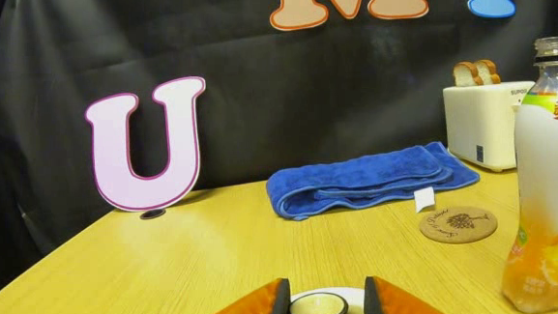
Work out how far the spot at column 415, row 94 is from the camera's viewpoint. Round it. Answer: Estimated at 60 cm.
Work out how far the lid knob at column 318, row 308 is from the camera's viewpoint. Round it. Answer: Estimated at 13 cm.
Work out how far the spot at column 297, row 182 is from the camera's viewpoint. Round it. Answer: Estimated at 48 cm.
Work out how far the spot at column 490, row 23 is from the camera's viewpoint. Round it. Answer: Estimated at 54 cm.
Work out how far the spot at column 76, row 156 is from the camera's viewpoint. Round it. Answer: Estimated at 61 cm.
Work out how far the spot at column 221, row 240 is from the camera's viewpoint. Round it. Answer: Estimated at 38 cm.
